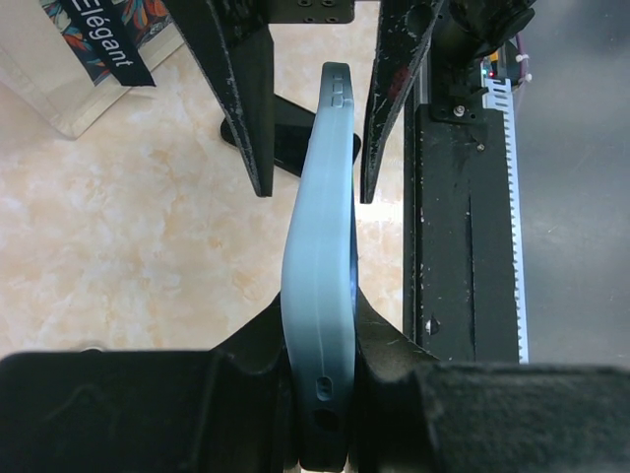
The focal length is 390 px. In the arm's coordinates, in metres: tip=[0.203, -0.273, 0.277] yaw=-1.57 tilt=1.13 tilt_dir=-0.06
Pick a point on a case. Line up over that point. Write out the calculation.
Case: at (320, 246)
Spot straight below the gripper: (322, 286)
Gap right in the image ≈ -0.010 m
Gap up in the image ≈ -0.003 m
Image right, in the arm's axes = (cos(yaw), sin(yaw)) = (cos(-1.57), sin(-1.57)) = (0.001, -1.000)
Image up, in the arm's axes = (-sin(yaw), cos(yaw)) = (1.000, 0.001)
Move = gap right × image right + gap up × image up = -0.010 × (0.001, -1.000) + (-0.003) × (1.000, 0.001) = (-0.003, 0.010) m
Goal = tip + move = (0.203, -0.273) + (-0.003, 0.010) = (0.200, -0.263) m
Distance to move = √((-0.003)² + 0.010²) = 0.010 m
Lined up already (within 0.02 m)? 0.010 < 0.02, so yes
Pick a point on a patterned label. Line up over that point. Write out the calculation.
Patterned label: at (90, 60)
Spot straight below the gripper: (322, 286)
Gap right in the image ≈ -0.198 m
Gap up in the image ≈ 0.229 m
Image right, in the arm's axes = (cos(yaw), sin(yaw)) = (cos(-1.57), sin(-1.57)) = (0.001, -1.000)
Image up, in the arm's axes = (-sin(yaw), cos(yaw)) = (1.000, 0.001)
Move = gap right × image right + gap up × image up = -0.198 × (0.001, -1.000) + 0.229 × (1.000, 0.001) = (0.229, 0.198) m
Goal = tip + move = (0.203, -0.273) + (0.229, 0.198) = (0.432, -0.075) m
Distance to move = √(0.229² + 0.198²) = 0.303 m
Lined up already (within 0.02 m)? 0.303 ≥ 0.02, so no
